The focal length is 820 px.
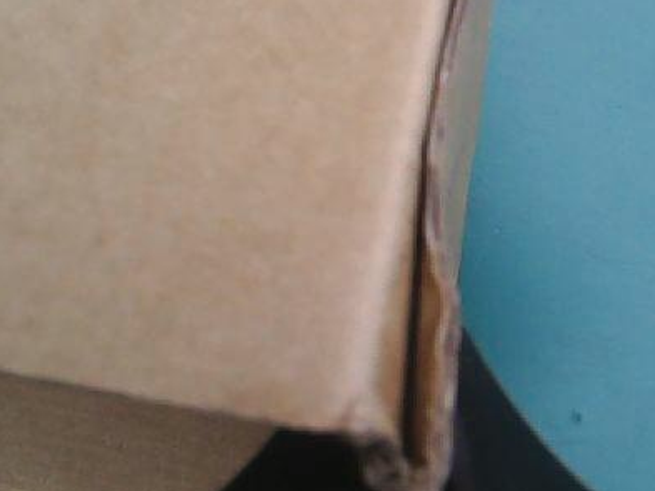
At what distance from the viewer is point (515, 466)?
0.272ft

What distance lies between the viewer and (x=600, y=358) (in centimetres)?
27.9

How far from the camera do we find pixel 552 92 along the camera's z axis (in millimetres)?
282

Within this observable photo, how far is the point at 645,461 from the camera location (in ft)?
0.912

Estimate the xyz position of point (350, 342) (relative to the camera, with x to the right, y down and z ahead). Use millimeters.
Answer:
(2, 9, 79)

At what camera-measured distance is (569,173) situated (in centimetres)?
28.1

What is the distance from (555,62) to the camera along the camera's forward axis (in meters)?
0.282

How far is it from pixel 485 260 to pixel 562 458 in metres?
0.071

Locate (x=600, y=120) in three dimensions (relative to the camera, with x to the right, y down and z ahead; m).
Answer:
(0.095, -0.043, 0.279)

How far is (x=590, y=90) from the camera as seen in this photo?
28.0 centimetres

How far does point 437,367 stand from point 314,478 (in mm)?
19

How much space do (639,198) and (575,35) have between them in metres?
0.062

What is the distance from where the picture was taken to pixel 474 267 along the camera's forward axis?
286mm

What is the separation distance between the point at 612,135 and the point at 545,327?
7.1 cm

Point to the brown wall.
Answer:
[147, 92]
